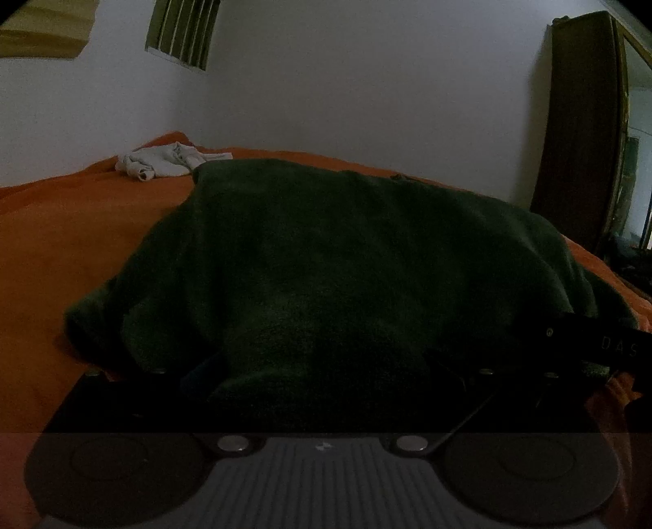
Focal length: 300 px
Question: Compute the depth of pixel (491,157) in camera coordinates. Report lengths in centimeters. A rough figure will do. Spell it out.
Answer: One hundred twenty-eight centimetres.

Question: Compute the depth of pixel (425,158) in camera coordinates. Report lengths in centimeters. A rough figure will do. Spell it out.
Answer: One hundred thirty-three centimetres.

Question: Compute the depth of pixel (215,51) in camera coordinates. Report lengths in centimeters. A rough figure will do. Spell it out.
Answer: One hundred twenty-one centimetres.

